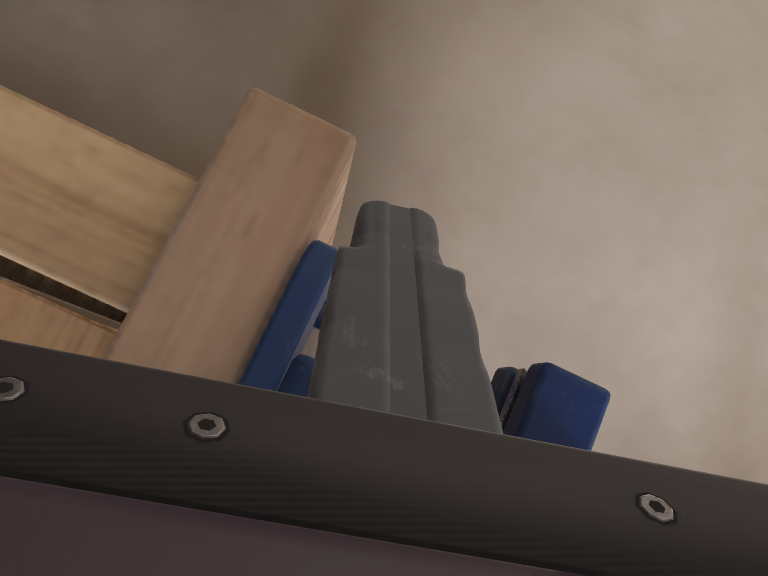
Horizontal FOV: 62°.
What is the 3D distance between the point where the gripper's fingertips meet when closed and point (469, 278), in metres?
0.736

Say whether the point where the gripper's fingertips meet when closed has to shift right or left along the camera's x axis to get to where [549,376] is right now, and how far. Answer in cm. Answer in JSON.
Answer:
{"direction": "right", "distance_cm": 5.7}

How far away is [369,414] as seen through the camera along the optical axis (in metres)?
0.076

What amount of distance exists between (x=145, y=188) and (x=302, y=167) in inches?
3.32

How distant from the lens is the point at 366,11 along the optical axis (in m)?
0.956

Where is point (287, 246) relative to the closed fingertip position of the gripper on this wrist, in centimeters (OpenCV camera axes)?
(-4.0, -0.4, 7.0)

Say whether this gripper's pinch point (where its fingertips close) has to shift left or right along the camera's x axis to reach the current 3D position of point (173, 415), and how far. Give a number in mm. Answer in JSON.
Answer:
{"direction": "left", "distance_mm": 24}

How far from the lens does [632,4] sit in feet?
3.338

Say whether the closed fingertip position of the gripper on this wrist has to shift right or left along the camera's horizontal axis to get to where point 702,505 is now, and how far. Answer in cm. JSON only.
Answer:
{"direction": "right", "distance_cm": 3.5}

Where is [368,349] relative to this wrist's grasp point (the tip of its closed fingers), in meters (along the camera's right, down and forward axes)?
(-0.004, 0.023, -0.077)

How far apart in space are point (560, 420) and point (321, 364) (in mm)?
149

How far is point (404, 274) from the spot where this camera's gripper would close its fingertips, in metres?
0.047

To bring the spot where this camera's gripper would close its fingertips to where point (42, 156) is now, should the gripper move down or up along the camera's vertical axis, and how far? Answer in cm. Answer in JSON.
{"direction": "up", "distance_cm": 4.7}

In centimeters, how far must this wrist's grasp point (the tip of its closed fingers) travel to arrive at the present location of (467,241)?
74.6

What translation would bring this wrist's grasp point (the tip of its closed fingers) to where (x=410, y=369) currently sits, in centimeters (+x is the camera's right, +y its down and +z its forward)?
(0.3, 2.6, -7.8)

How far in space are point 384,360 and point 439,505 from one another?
0.139ft

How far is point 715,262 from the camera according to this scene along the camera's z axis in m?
0.966

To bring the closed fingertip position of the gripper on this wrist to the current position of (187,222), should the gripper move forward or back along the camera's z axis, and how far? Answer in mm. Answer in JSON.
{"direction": "forward", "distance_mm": 67}

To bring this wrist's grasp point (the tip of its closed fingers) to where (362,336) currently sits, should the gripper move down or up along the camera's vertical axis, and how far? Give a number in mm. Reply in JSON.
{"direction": "down", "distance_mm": 21}

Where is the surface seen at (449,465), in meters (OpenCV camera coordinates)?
(0.007, 0.020, 0.071)
